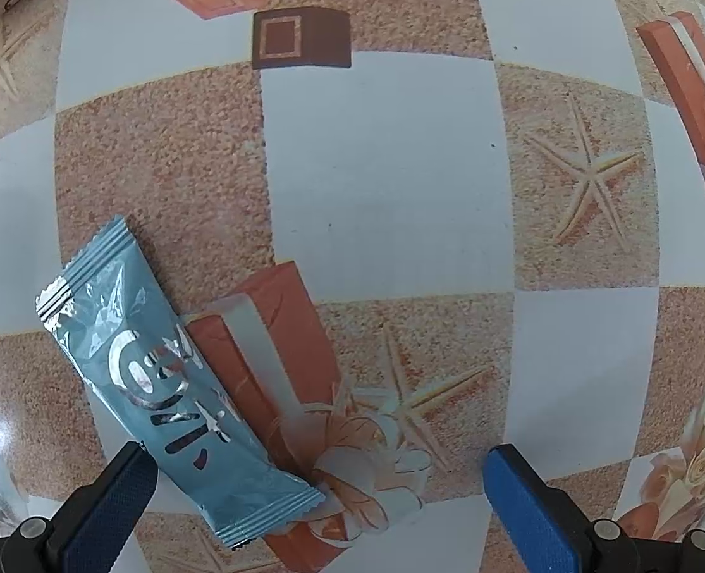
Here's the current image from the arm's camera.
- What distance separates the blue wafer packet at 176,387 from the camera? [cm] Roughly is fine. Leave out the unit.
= 9
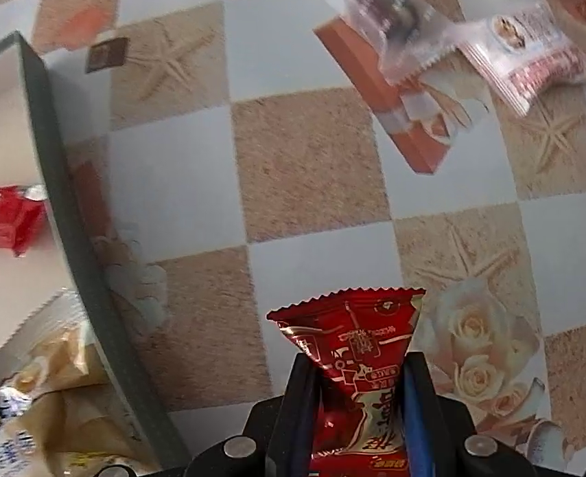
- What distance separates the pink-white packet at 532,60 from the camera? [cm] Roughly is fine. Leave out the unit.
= 17
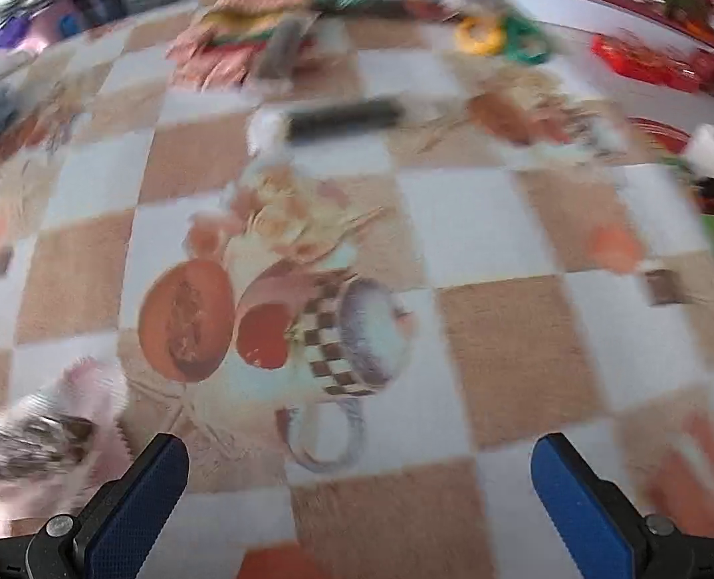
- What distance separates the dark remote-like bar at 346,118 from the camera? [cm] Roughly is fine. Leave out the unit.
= 23
